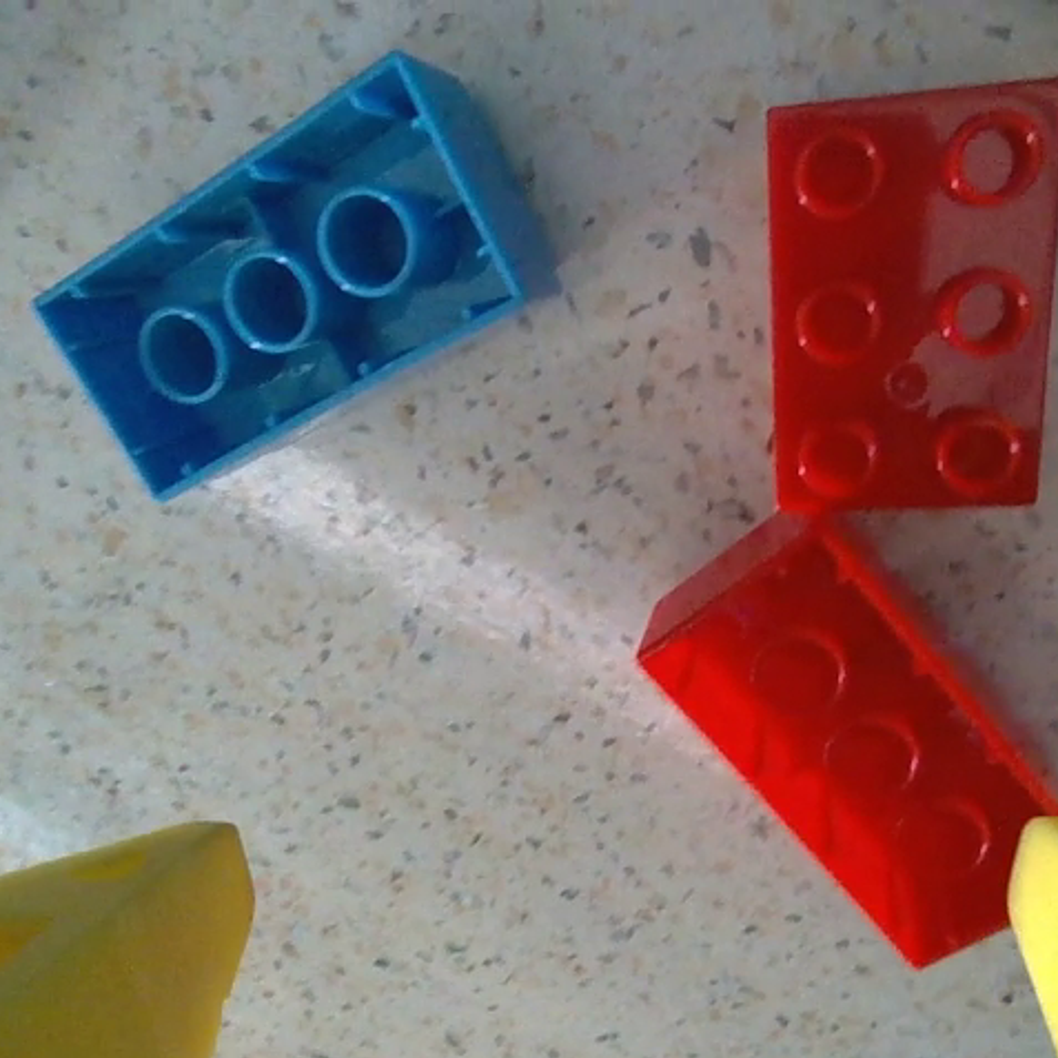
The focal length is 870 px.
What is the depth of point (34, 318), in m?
0.145
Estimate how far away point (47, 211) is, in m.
0.138
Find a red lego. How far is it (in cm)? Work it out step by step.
Pixel: (914, 205)
Opposite edges: (916, 94), (925, 507)
Apparent size = sqrt((925 - 916)**2 + (507 - 94)**2) = 413 px
True size ~ 4.6 cm
Distance from the camera = focal length * true size / apparent size = 870 * 4.6 / 413 = 9.7 cm
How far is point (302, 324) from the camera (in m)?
0.117
